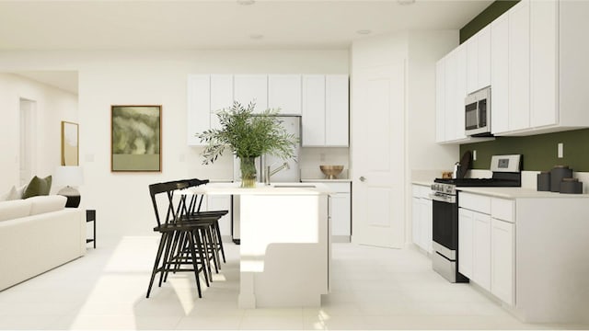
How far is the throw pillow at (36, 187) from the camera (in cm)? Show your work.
Endpoints: (21, 198), (51, 175)
Physical span ≈ 39.3 cm
Apparent span = √((51 - 21)² + (198 - 175)²) = 38 px
Focal length ≈ 500 px
Depth = focal length · physical span / apparent span = 500 · 39.3 / 38 = 517.1 cm
